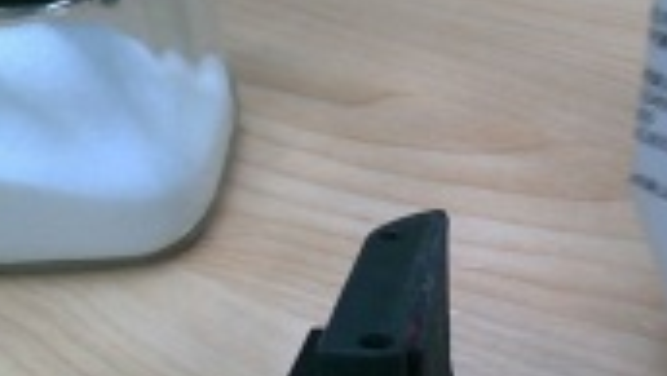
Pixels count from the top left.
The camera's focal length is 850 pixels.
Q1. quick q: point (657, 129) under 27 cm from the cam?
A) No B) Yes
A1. B

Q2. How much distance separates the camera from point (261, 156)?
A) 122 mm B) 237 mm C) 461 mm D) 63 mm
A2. B

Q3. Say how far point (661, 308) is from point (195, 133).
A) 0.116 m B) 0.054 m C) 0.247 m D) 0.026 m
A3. A

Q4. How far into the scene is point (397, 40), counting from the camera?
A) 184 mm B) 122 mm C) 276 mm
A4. C

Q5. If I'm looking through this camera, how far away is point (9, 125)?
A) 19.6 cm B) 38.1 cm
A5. A

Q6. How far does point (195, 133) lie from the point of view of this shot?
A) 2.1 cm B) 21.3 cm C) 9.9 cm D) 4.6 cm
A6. B

